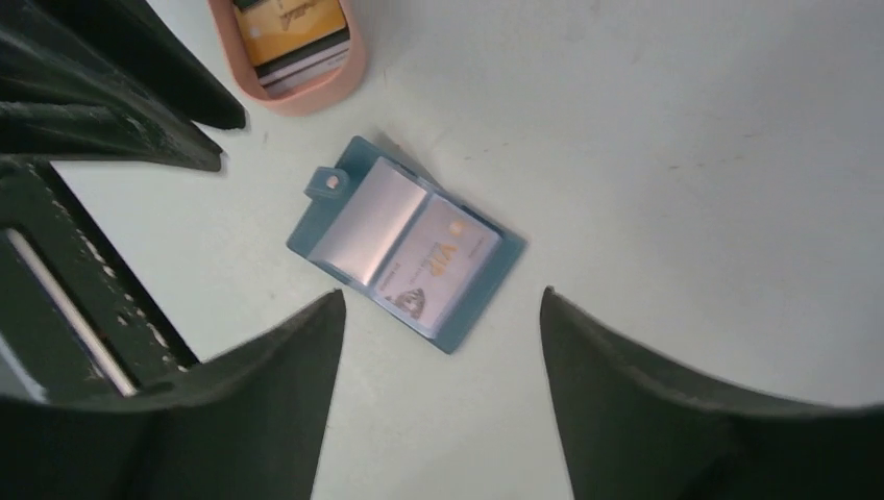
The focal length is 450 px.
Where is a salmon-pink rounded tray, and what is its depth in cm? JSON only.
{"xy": [333, 85], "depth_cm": 34.0}
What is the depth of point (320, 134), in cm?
37.2
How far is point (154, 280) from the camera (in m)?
0.390
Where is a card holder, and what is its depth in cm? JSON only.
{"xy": [388, 233], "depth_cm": 34.7}
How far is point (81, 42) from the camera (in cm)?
14.1
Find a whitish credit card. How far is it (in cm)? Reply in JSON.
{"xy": [449, 244], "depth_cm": 34.0}
